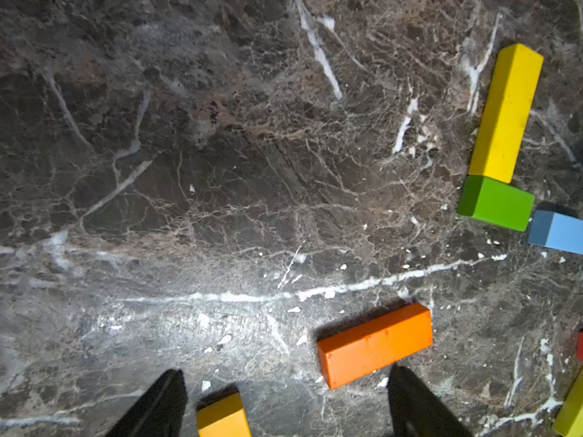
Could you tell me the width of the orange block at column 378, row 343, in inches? roughly 1.3 inches
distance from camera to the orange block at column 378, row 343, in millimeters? roughly 206 millimeters
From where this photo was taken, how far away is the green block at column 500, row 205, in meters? roughly 0.219 meters
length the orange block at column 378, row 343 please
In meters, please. roughly 0.090 meters
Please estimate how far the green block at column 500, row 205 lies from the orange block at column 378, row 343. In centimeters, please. roughly 13.6 centimeters
